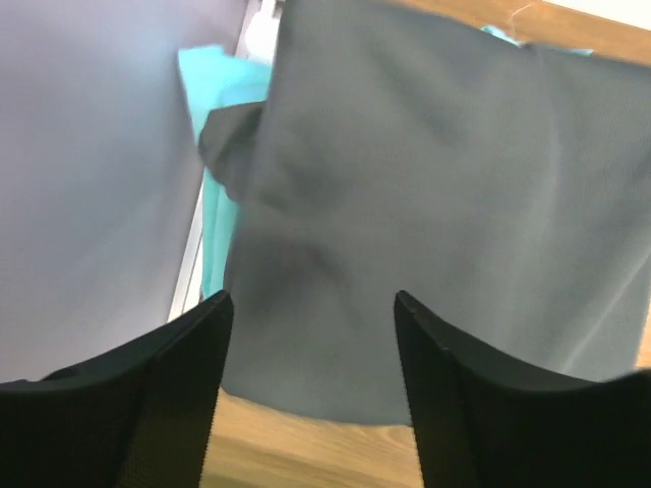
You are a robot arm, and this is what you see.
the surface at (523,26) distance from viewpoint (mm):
255
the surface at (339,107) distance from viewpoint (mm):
183
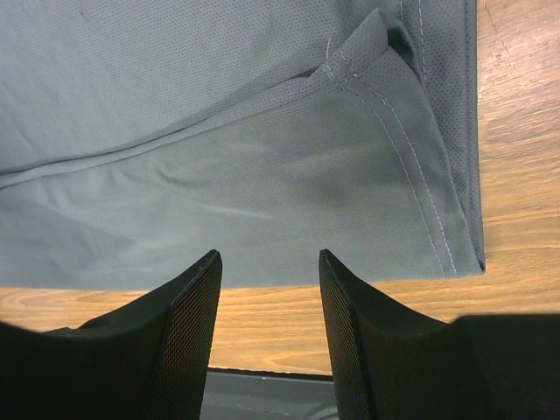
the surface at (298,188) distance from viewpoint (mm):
188
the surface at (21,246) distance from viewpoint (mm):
320
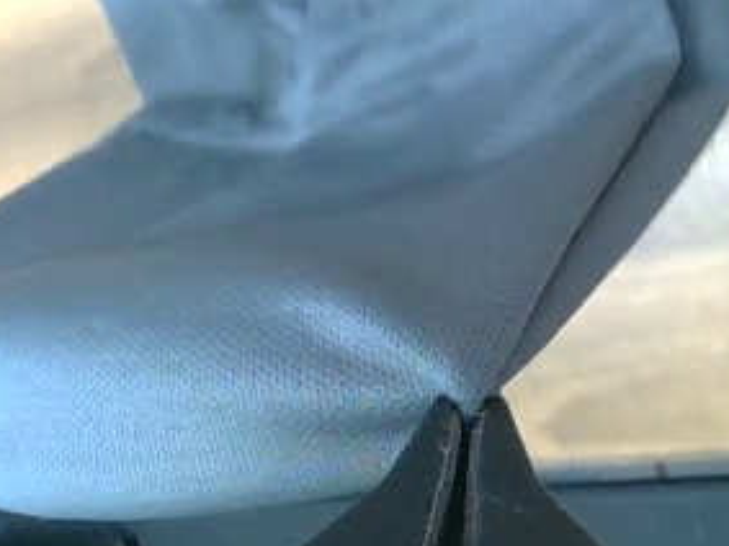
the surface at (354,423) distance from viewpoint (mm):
156
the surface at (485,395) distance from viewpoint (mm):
146
